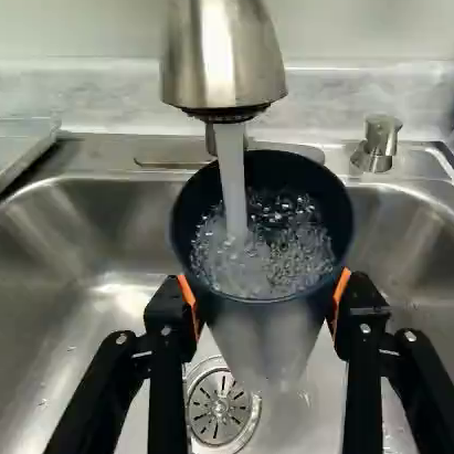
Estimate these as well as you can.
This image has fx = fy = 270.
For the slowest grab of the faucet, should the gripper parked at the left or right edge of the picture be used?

Left

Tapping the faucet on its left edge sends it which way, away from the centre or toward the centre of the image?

Away from the centre

